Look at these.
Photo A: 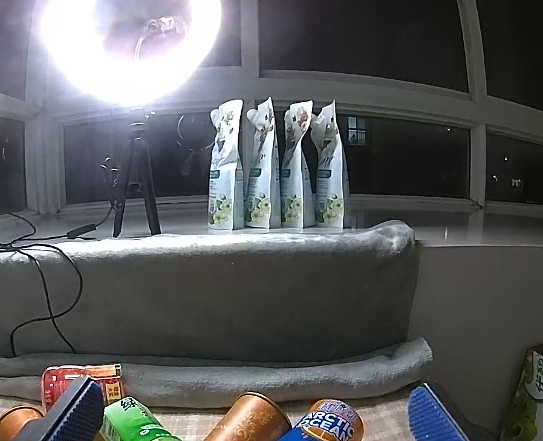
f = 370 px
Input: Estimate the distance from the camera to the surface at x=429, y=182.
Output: 1313 mm
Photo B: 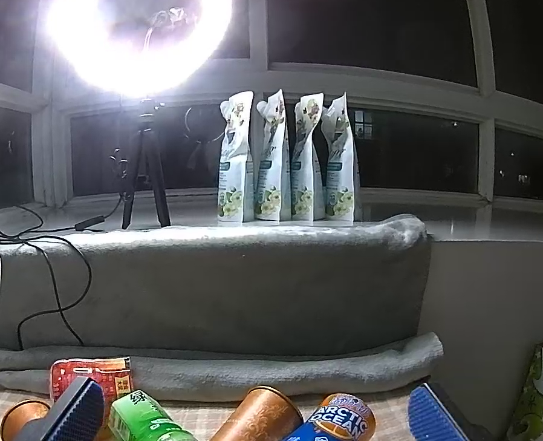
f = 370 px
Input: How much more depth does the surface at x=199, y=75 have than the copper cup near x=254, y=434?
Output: 845 mm
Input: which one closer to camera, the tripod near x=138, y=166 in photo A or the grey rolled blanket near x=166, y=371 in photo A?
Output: The grey rolled blanket
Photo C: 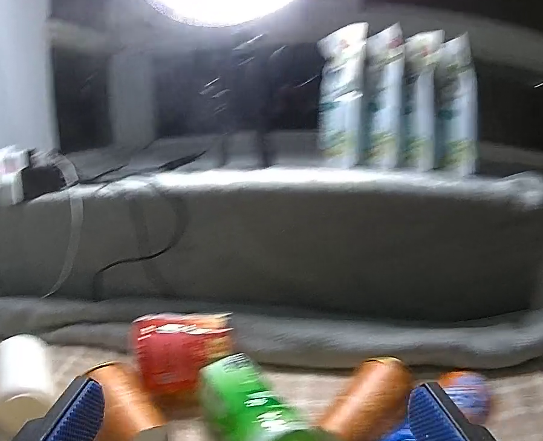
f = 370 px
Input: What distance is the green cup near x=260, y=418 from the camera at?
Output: 244 mm
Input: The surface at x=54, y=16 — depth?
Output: 725 mm
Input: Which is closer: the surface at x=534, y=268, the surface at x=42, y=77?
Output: The surface at x=534, y=268
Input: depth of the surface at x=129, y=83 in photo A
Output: 506 mm
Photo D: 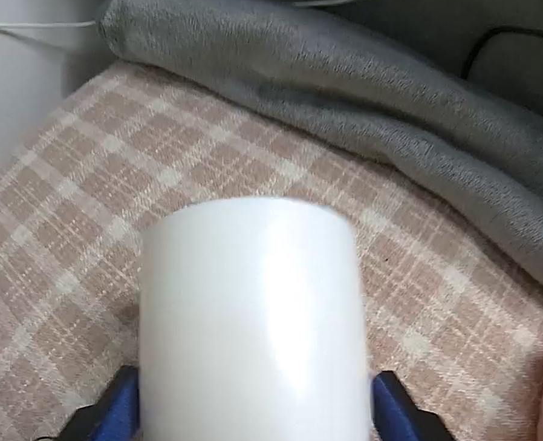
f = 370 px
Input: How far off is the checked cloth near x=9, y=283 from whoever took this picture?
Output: 163 mm
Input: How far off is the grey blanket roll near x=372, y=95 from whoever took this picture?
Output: 168 mm
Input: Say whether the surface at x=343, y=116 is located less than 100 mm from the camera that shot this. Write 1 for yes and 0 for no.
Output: 0
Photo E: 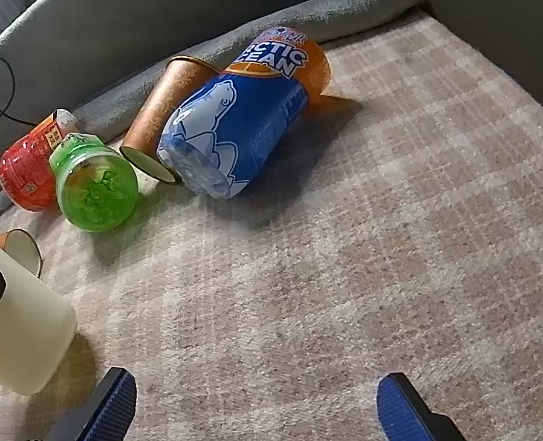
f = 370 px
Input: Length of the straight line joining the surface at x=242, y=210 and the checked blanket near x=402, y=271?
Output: 108 mm
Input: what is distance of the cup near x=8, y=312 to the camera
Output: 158 mm
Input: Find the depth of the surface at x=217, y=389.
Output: 157 mm
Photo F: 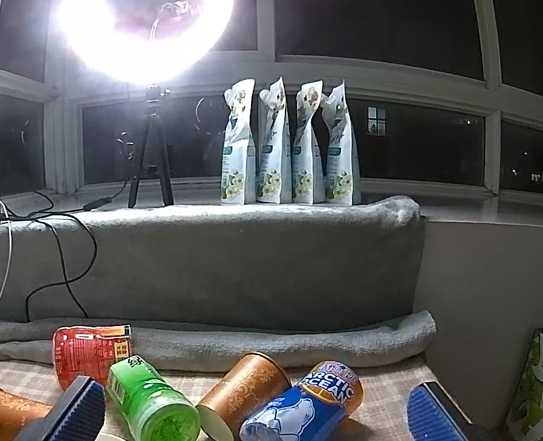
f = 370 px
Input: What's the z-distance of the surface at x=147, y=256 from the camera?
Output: 470 mm
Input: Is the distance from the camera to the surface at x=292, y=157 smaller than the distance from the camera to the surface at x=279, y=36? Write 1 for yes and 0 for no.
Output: 1
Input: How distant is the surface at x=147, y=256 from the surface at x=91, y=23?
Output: 398 mm
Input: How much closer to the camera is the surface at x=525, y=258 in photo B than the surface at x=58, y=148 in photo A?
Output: 617 mm
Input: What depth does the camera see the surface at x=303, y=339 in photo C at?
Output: 383 mm
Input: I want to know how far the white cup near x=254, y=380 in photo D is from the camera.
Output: 78 mm
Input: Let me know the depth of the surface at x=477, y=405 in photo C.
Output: 240 mm
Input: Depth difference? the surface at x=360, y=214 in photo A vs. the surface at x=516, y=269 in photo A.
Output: 736 mm
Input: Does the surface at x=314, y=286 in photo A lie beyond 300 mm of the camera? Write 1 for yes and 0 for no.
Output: 1
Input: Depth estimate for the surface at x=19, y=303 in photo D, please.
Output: 157 mm
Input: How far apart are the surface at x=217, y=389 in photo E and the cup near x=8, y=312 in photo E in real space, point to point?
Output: 121 mm
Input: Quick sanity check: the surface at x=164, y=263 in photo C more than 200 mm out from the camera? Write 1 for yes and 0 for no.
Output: 1
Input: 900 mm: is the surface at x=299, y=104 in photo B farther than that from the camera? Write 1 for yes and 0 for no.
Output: 0
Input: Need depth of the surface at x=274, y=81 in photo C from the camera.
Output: 1122 mm
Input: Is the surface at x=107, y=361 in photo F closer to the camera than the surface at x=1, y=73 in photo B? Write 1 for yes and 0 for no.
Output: 1
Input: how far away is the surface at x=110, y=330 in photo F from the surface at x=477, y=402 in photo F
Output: 628 mm
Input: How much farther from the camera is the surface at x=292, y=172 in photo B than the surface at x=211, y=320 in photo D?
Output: 549 mm
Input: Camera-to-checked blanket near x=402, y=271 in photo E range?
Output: 159 mm
